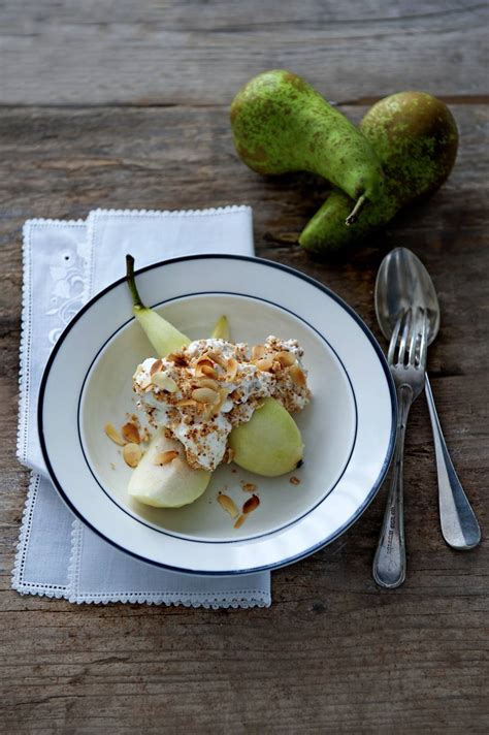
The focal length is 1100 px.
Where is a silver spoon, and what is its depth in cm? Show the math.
Position in the image: (390, 304)
Opposite edges: (396, 248), (464, 549)
Apparent span = sqrt((464 - 396)^2 + (549 - 248)^2) = 309 px
True span ≈ 20.0 cm
Depth = focal length * true span / apparent span = 1100 * 20.0 / 309 = 71.2 cm
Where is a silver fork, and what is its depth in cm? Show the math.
Position in the image: (406, 393)
Opposite edges: (388, 585), (411, 309)
Apparent span = sqrt((411 - 388)^2 + (585 - 309)^2) = 277 px
True span ≈ 17.4 cm
Depth = focal length * true span / apparent span = 1100 * 17.4 / 277 = 69.1 cm
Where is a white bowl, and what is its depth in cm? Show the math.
Position in the image: (324, 422)
Opposite edges: (39, 410), (392, 422)
Apparent span = sqrt((392 - 39)^2 + (422 - 410)^2) = 353 px
True span ≈ 21.0 cm
Depth = focal length * true span / apparent span = 1100 * 21.0 / 353 = 65.4 cm
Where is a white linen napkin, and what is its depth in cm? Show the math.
Position in the image: (43, 321)
Opposite edges: (102, 600), (105, 210)
Apparent span = sqrt((105 - 102)^2 + (600 - 210)^2) = 390 px
True span ≈ 25.0 cm
Depth = focal length * true span / apparent span = 1100 * 25.0 / 390 = 70.5 cm
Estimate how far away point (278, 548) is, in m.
0.620
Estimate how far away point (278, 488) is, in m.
0.654
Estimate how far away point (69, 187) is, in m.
0.756
